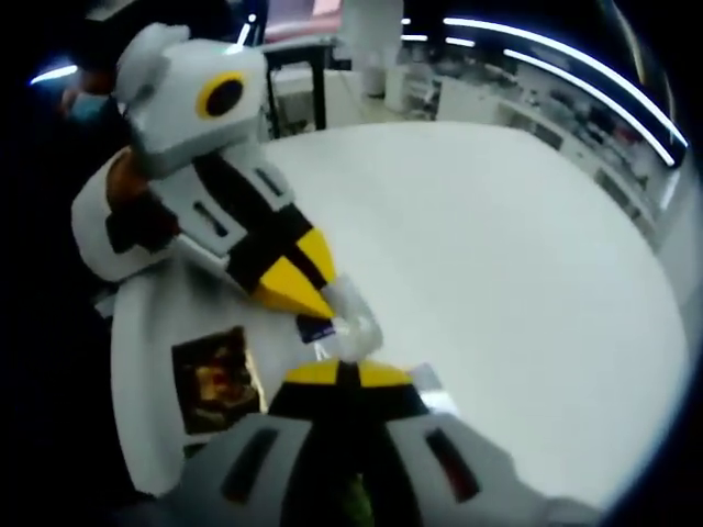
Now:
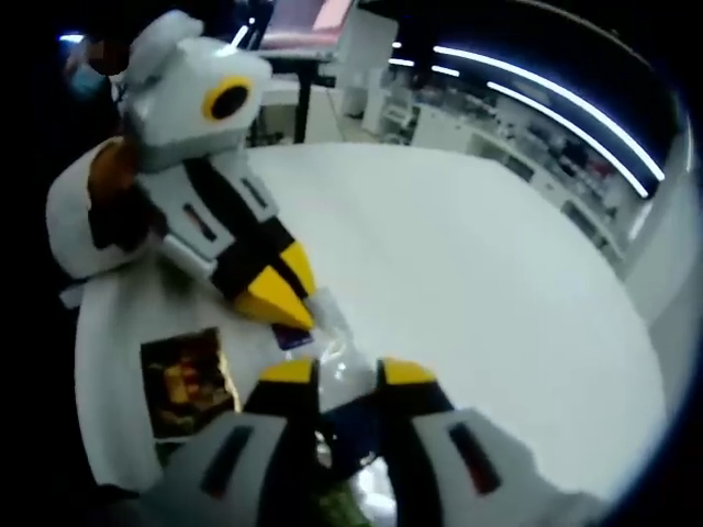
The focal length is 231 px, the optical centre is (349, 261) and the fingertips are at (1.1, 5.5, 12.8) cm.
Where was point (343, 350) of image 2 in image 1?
[367, 340]
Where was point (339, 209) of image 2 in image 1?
[360, 192]
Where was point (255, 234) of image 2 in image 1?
[269, 224]
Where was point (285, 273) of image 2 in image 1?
[300, 263]
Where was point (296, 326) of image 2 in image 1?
[317, 317]
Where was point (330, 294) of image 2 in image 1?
[351, 281]
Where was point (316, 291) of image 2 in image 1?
[337, 279]
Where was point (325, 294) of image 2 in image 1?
[347, 281]
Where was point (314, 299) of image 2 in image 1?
[335, 287]
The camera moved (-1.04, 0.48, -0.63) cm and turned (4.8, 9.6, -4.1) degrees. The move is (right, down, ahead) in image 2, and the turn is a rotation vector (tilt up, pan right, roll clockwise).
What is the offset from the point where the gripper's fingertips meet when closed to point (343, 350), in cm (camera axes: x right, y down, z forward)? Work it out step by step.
Match in image 1: (367, 340)
Lens distortion: too large to triangulate
Estimated depth ≈ 13.5 cm
Right of the camera ≈ -0.4 cm
Down from the camera ≈ 5.5 cm
From the fingertips = (right, down, depth) - fingertips = (-0.4, 5.5, 13.5) - (1.1, 5.5, 12.8) = (-1.5, 0.0, 0.7) cm
Between the fingers? maybe
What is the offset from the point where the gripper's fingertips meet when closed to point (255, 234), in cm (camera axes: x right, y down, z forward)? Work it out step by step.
Match in image 1: (269, 224)
Lens distortion: too large to triangulate
Estimated depth ≈ 13.3 cm
Right of the camera ≈ -5.8 cm
Down from the camera ≈ -1.6 cm
From the fingertips = (right, down, depth) - fingertips = (-5.8, -1.6, 13.3) - (1.1, 5.5, 12.8) = (-6.9, -7.1, 0.5) cm
Between the fingers? no
